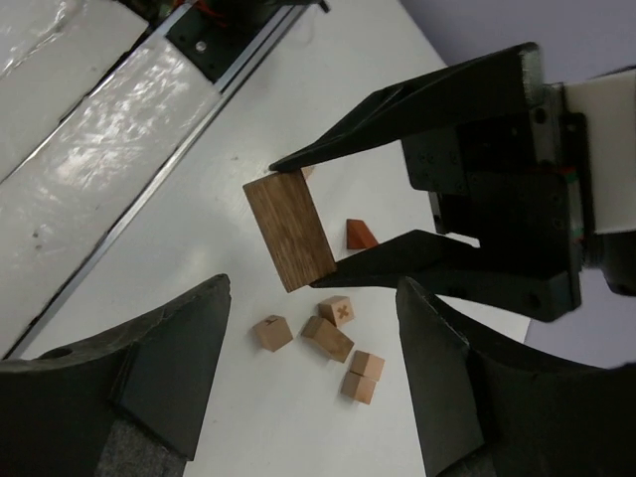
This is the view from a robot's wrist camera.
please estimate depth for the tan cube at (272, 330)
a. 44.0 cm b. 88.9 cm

a

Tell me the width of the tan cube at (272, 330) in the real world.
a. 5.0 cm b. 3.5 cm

b

